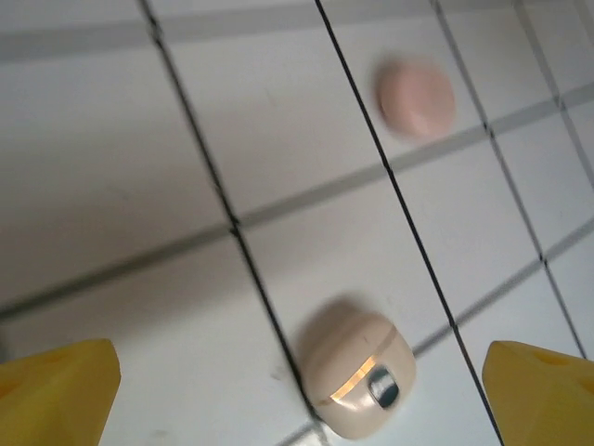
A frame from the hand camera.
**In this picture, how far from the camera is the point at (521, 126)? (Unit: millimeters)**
277 millimeters.

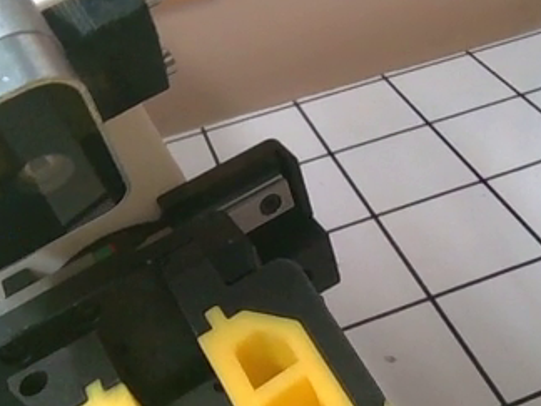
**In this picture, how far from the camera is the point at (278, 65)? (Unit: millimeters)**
754 millimeters.

